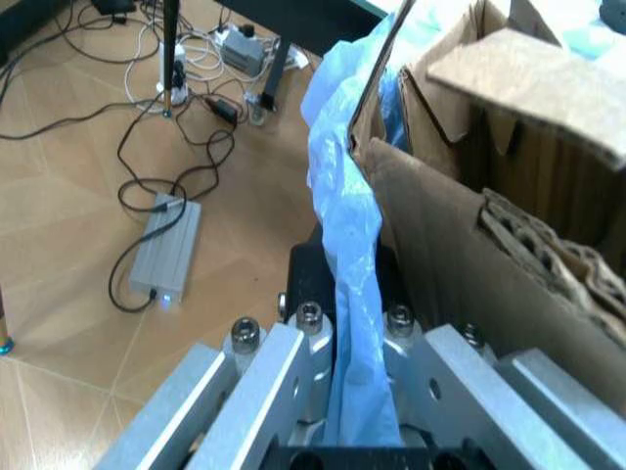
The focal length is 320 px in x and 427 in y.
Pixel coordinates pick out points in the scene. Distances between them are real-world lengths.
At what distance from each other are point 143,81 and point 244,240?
667 mm

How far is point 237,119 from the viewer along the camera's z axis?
1.30m

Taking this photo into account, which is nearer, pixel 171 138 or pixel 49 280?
pixel 49 280

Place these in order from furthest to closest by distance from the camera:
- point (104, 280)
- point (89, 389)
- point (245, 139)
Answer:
point (245, 139) > point (104, 280) > point (89, 389)

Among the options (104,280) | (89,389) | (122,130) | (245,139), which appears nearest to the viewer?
(89,389)

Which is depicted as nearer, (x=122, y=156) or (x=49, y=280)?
(x=49, y=280)

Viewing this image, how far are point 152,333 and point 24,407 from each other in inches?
9.91

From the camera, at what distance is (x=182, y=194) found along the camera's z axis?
103.7cm

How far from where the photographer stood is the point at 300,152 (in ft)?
4.46

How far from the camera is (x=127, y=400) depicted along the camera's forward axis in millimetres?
709

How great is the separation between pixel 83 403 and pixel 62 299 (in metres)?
0.21

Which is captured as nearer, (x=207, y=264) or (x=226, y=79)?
(x=207, y=264)

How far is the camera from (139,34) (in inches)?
53.80

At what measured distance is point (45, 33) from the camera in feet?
3.84

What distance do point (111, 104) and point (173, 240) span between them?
0.53 m

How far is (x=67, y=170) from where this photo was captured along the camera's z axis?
0.93 metres

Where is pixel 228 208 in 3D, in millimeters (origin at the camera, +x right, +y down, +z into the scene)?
(-280, -78, 1078)

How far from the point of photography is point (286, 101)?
1.51 metres

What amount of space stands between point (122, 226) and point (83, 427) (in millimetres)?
411

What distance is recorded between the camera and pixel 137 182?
3.278 ft

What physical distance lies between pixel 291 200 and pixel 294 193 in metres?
0.03

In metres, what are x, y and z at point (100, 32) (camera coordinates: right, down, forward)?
(-0.862, -0.631, 1.282)

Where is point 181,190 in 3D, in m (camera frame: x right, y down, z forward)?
(-0.426, -0.119, 1.041)
